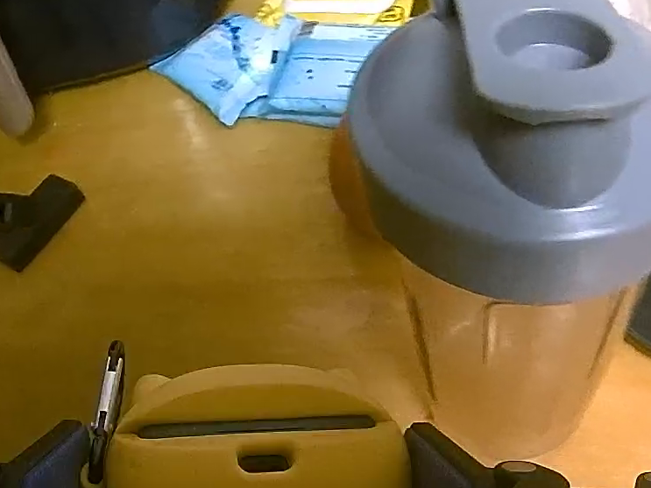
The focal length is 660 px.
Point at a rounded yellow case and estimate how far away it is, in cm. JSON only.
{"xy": [238, 475], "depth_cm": 10.7}
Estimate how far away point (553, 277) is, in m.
0.127
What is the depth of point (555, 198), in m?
0.117
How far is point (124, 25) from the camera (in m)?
0.476
